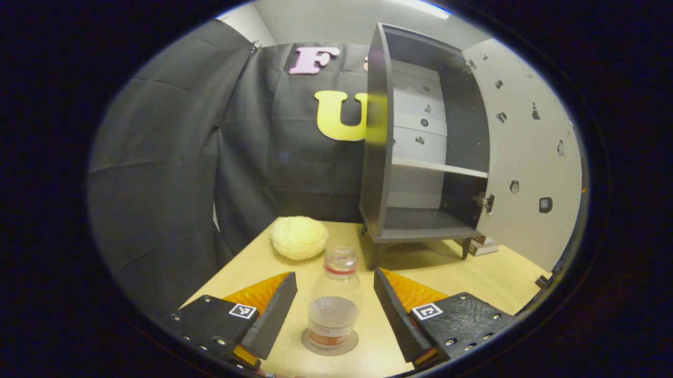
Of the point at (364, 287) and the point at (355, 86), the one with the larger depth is the point at (355, 86).
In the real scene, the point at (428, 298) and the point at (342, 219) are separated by 754 mm, point to point.
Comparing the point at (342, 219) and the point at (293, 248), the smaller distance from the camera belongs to the point at (293, 248).
